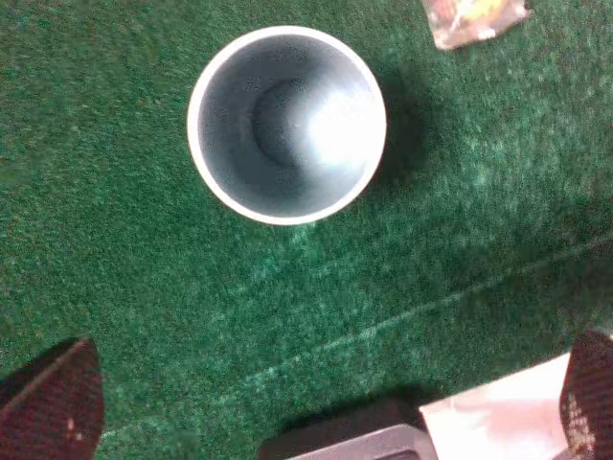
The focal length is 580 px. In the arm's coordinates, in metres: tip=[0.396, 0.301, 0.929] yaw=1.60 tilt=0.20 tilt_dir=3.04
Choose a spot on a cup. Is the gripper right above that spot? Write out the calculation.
Cup: at (285, 112)
Going straight down, the gripper lands at: (306, 213)
Offset right in the picture ≈ -0.010 m
Offset up in the picture ≈ 0.055 m
Picture right, in the arm's axes = (cos(yaw), sin(yaw)) = (cos(1.60), sin(1.60)) = (-0.029, 1.000)
Picture up, in the arm's axes = (-sin(yaw), cos(yaw)) = (-1.000, -0.029)
Move = offset right × picture right + offset up × picture up = -0.010 × (-0.029, 1.000) + 0.055 × (-1.000, -0.029) = (-0.055, -0.012) m
New position = tip + move = (0.396, 0.301) + (-0.055, -0.012) = (0.341, 0.289) m
Length of the move = √((-0.055)² + (-0.012)²) = 0.056 m
Lined up (within 0.02 m)? 0.056 ≥ 0.02, so no
